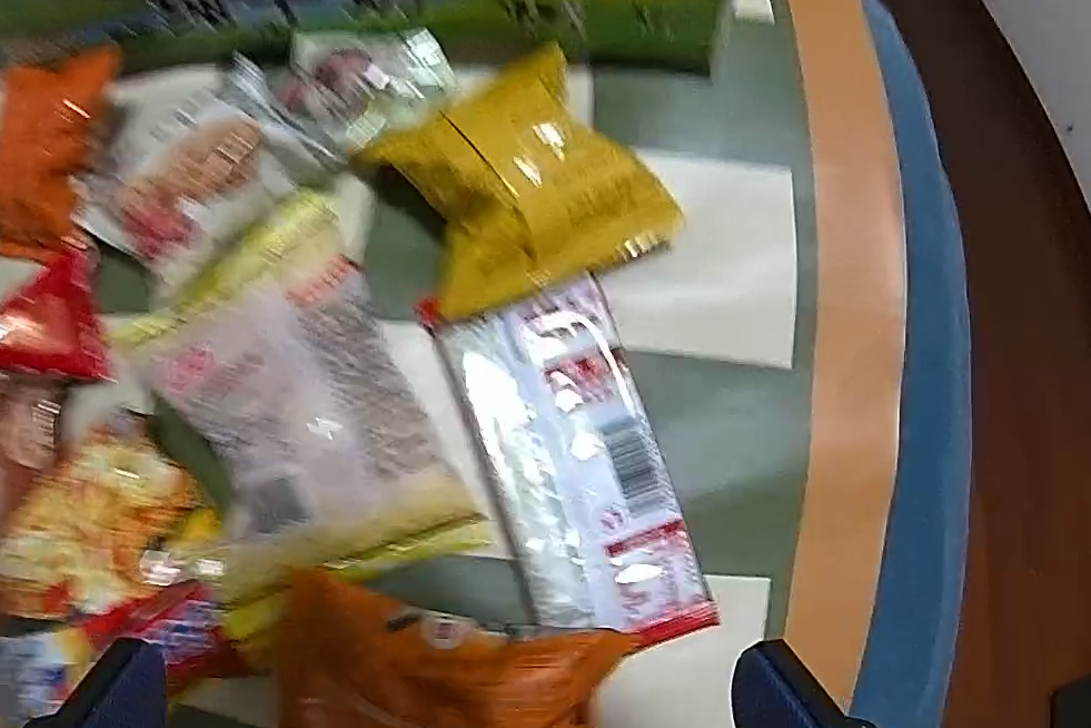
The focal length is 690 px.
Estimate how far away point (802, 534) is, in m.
0.218
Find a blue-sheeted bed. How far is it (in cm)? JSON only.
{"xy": [915, 405], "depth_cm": 21.8}
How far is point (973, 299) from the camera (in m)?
1.075
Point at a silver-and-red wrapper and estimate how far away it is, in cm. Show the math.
Location: (574, 460)
Opposite edges: (515, 306), (633, 631)
Size in the image = sqrt((633 - 515)^2 + (631 - 306)^2) = 346 px
Actual size ≈ 11.4 cm
Distance from the camera = focal length * actual size / size in the image = 690 * 11.4 / 346 = 22.7 cm
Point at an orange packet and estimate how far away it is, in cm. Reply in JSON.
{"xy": [442, 705], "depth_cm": 19.6}
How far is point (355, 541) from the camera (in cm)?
20.6
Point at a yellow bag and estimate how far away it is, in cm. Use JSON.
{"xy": [532, 183], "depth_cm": 19.5}
